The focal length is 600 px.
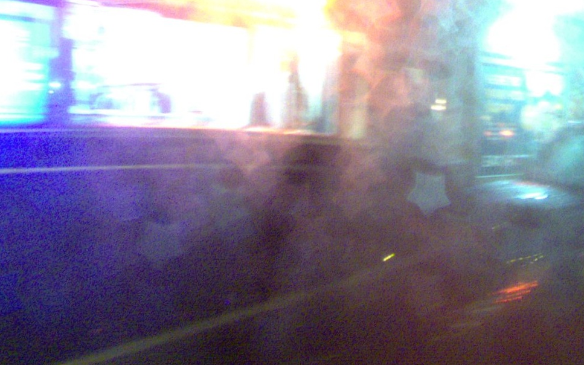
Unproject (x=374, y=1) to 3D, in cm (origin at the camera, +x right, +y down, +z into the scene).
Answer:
(120, -254, 851)

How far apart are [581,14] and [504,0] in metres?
2.52

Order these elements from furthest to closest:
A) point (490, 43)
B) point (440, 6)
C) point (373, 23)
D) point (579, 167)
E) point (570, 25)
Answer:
point (570, 25)
point (490, 43)
point (440, 6)
point (373, 23)
point (579, 167)

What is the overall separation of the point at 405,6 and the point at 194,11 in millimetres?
3292

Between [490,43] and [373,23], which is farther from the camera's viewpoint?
[490,43]

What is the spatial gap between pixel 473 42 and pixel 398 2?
1.77 meters

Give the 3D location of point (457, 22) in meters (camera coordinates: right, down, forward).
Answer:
(2.73, -2.54, 9.52)

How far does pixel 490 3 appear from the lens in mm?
9980

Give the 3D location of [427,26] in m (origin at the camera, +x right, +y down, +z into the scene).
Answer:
(2.17, -2.37, 9.22)

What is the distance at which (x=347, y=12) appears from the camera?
8.30m

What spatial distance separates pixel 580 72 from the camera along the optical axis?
11.8 metres

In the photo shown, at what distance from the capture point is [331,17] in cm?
812

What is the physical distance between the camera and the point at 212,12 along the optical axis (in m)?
7.62

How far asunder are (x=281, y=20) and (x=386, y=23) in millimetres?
1622

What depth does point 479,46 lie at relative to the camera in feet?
32.5

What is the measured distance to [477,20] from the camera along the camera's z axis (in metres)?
9.83

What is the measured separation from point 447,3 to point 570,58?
12.2 feet

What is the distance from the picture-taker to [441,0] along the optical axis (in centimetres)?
936

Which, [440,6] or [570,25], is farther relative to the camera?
[570,25]

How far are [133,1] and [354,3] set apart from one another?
119 inches

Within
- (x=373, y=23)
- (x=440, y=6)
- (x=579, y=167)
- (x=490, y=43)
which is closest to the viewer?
(x=579, y=167)

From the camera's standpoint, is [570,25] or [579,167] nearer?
[579,167]

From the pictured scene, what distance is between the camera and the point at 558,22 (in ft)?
36.8
